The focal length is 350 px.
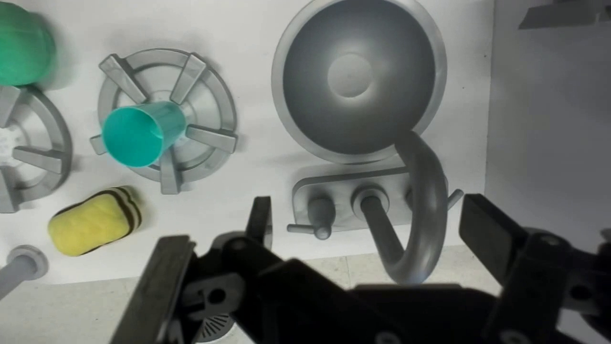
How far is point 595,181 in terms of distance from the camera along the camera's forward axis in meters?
0.222

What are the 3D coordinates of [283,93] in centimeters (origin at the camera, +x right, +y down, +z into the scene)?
(-2.3, -7.6, 33.4)

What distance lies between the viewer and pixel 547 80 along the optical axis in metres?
0.253

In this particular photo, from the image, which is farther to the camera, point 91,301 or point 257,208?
point 91,301

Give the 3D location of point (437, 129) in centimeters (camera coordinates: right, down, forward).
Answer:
(13.1, -4.4, 35.2)

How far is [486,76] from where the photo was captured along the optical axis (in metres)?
0.333

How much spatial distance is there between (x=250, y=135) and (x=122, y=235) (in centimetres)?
16.5

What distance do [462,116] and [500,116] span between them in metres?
0.035

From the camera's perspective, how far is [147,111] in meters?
0.284

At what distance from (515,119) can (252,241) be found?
0.276m

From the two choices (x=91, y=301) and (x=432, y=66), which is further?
(x=91, y=301)

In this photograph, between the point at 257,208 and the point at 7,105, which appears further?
the point at 7,105

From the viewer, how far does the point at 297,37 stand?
0.324m

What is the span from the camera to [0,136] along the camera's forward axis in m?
0.354

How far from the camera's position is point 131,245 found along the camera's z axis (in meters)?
0.401

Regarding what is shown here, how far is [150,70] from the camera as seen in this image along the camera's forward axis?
335mm

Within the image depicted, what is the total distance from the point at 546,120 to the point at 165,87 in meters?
0.328

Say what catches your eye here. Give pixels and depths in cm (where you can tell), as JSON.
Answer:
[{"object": "tapered teal cup", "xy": [167, 121], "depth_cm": 30.1}, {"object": "flat white countertop", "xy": [258, 96], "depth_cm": 34.4}, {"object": "faucet", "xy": [429, 215], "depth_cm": 18.3}, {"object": "burner ring", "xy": [210, 136]}, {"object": "pillow-shaped yellow sponge", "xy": [91, 221], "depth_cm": 34.2}]
